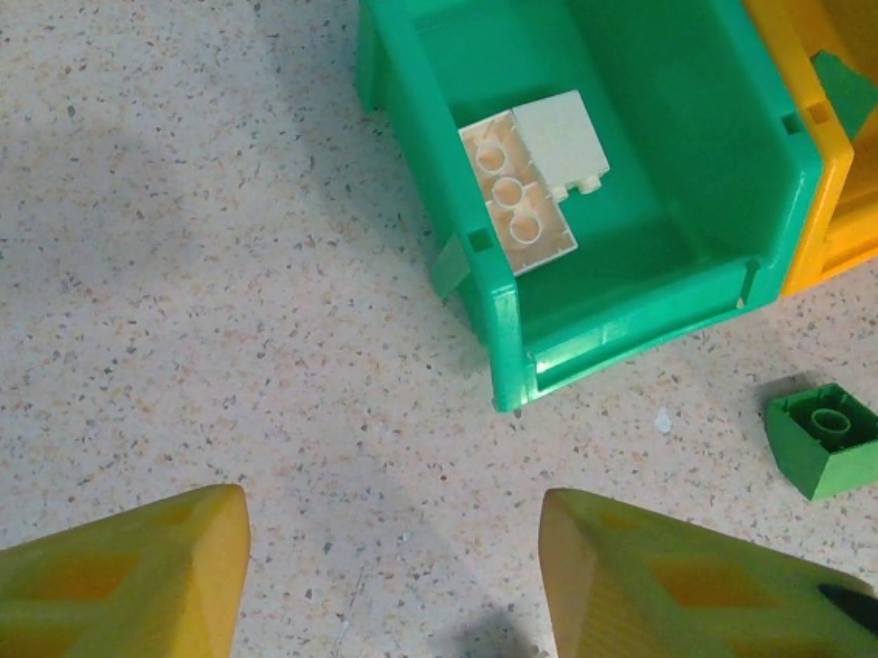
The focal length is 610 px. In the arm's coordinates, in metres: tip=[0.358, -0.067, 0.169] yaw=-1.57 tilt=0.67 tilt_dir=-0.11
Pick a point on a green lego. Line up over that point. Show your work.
Green lego: pixel (824, 435)
Going straight down, the gripper lands at: (361, 457)
Offset right in the picture ≈ 0.182 m
Offset up in the picture ≈ 0.010 m
Picture right, in the arm's axes = (cos(yaw), sin(yaw)) = (cos(-1.57), sin(-1.57)) = (0.001, -1.000)
Picture up, in the arm's axes = (-sin(yaw), cos(yaw)) = (1.000, 0.001)
Move = offset right · picture right + offset up · picture up = 0.182 · (0.001, -1.000) + 0.010 · (1.000, 0.001) = (0.010, -0.182) m
Goal = tip + move = (0.358, -0.067) + (0.010, -0.182) = (0.368, -0.249) m
Distance to move = √(0.010² + (-0.182)²) = 0.182 m
Lined up before moving (within 0.02 m)? 0.182 ≥ 0.02, so no
